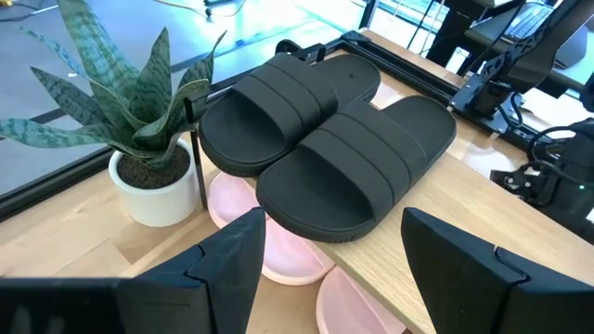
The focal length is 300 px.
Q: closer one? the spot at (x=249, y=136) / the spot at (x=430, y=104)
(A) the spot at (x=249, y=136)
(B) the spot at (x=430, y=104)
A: A
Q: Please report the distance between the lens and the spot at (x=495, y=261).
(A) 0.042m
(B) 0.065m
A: B
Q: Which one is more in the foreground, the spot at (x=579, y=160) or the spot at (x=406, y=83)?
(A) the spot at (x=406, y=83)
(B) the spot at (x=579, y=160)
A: B
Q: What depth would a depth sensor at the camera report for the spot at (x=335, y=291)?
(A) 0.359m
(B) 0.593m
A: A
